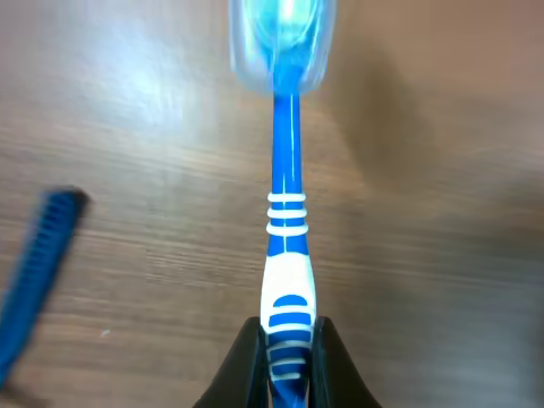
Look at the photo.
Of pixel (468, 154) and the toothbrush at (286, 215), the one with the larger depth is pixel (468, 154).
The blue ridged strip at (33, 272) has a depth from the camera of 171 millimeters.
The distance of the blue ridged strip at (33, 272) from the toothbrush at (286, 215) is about 143 millimeters.
